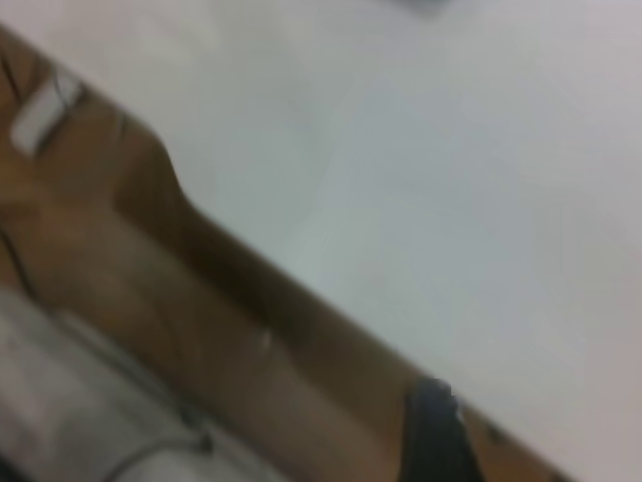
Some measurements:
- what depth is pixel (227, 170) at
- 0.408 m
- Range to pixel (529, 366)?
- 0.380 m
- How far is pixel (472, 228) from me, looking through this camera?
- 0.400 m
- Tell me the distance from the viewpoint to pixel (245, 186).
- 0.406 m
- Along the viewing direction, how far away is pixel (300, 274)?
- 0.393 m
